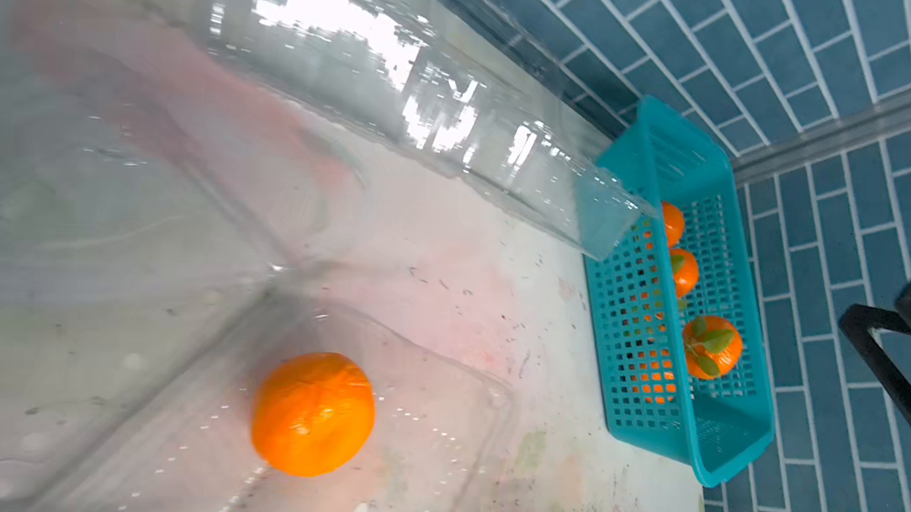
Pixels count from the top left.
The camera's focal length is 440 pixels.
Input: Imagine someone sliding the fruit at x=313, y=407 over to the container at x=648, y=409. Right or left, in the image?
Output: right
Input: Toward the fruit at x=313, y=407: does the container at x=648, y=409 go closer to the camera or farther from the camera?
Output: closer
Input: Is the fruit at x=313, y=407 wider than a width of 4cm? (yes/no)
Output: yes
